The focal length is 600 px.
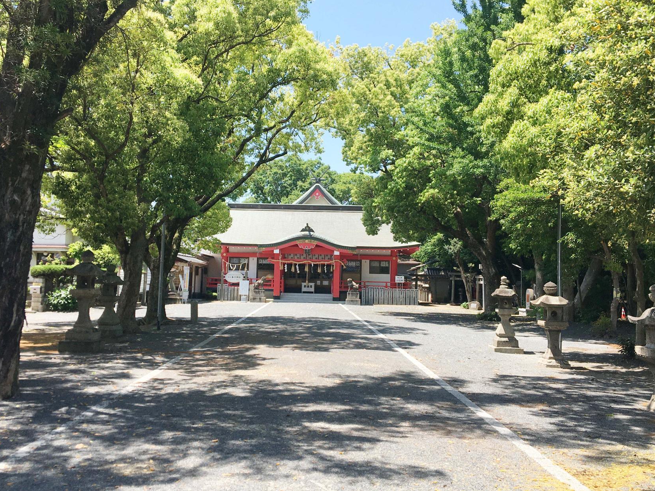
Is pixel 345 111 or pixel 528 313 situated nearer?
pixel 345 111

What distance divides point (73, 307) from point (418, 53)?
23.7 meters

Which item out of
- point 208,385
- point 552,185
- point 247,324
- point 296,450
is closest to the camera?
point 296,450

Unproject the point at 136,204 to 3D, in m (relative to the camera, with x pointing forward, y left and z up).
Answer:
(13.68, 4.40, 0.95)

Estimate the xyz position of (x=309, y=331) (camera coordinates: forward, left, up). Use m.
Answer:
(17.78, 0.53, -2.55)

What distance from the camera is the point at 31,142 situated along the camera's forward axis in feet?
25.4

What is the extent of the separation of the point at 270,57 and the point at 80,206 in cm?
763

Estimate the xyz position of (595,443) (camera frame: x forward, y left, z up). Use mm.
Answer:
(6092, -2698, -1996)

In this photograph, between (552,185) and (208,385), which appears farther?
(552,185)

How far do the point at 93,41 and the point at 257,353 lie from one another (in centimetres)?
680

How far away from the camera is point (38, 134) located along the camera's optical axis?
7.76 metres

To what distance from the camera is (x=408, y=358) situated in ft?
40.3

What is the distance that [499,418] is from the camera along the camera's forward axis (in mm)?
7149

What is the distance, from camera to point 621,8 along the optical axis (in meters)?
6.94

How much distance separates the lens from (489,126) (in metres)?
13.9

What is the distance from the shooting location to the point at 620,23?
22.5 feet

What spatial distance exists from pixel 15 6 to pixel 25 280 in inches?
189

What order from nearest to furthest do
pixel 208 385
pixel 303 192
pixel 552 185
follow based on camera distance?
pixel 208 385, pixel 552 185, pixel 303 192

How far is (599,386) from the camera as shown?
31.7ft

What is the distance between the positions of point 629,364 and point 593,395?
156 inches

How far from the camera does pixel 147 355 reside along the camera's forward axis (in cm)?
1195

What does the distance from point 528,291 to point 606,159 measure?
17733 mm

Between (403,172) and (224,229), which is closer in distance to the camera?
(403,172)
